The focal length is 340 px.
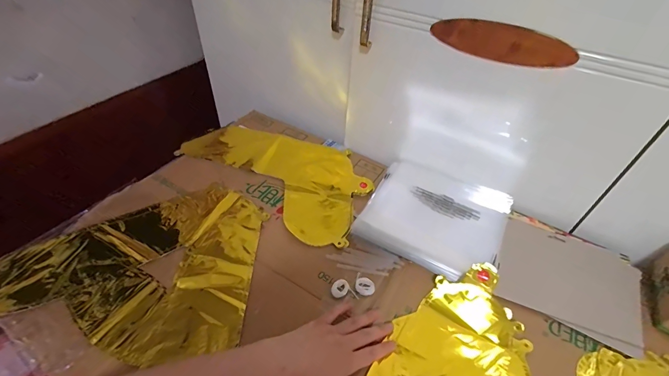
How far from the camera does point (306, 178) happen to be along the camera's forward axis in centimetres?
64.4

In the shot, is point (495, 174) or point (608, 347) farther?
point (495, 174)

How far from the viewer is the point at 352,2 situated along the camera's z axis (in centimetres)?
57.7

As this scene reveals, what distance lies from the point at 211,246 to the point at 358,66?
0.408 m

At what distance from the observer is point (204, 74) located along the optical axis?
1060 mm

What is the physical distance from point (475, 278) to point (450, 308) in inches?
2.15

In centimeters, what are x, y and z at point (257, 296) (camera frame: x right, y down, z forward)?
(-10.9, 15.3, 47.3)

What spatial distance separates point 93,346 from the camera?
41.9cm

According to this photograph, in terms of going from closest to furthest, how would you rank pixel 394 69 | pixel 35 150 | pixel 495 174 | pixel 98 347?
pixel 98 347 → pixel 394 69 → pixel 495 174 → pixel 35 150

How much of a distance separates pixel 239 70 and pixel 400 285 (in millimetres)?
857

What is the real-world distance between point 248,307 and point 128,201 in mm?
314

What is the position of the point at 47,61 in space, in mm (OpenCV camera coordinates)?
(-711, -313, 831)

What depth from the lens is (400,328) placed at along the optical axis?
45.2cm

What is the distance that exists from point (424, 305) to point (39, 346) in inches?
20.04

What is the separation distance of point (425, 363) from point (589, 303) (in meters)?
0.315

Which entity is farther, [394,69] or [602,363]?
[394,69]

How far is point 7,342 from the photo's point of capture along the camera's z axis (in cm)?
43.1

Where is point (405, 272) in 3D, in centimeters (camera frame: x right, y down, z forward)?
(10.9, 12.9, 51.5)

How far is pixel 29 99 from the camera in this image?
801mm

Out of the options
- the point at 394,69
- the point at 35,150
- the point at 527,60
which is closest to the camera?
the point at 527,60

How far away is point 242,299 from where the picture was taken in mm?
469

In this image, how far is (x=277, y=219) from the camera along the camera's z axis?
57.6 centimetres
